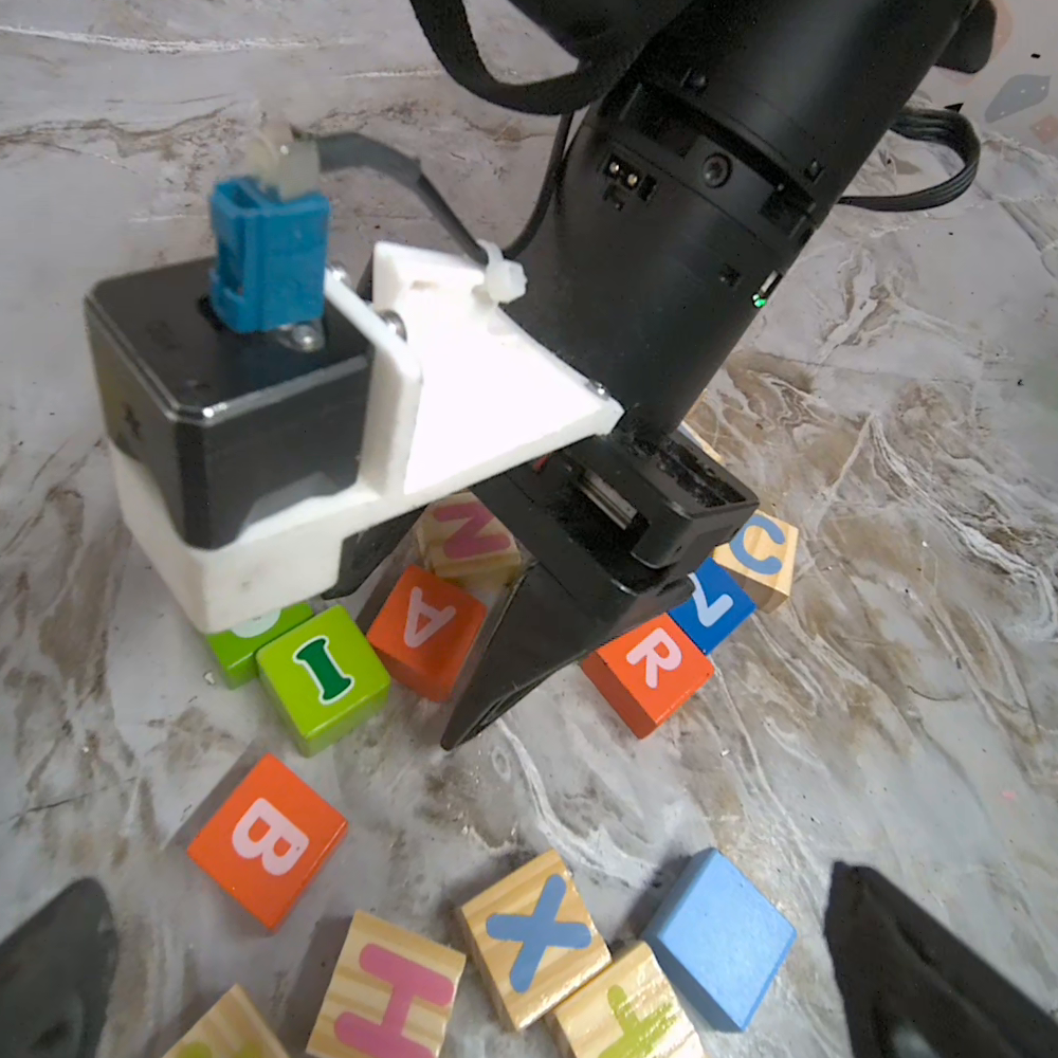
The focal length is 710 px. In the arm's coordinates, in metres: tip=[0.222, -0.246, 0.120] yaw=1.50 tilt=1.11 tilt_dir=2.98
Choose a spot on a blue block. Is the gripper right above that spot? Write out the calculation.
Blue block: pixel (722, 935)
Where the gripper would land: (412, 980)
Gap right in the image ≈ 0.083 m
Gap up in the image ≈ 0.010 m
Image right, in the arm's axes = (cos(yaw), sin(yaw)) = (cos(1.50), sin(1.50)) = (0.071, 0.997)
Image up, in the arm's axes = (-sin(yaw), cos(yaw)) = (-0.997, 0.071)
Move = gap right × image right + gap up × image up = 0.083 × (0.071, 0.997) + 0.010 × (-0.997, 0.071) = (-0.004, 0.083) m
Goal = tip + move = (0.222, -0.246) + (-0.004, 0.083) = (0.218, -0.163) m
Length of the move = √((-0.004)² + 0.083²) = 0.083 m
Lined up (within 0.02 m)? 0.083 ≥ 0.02, so no
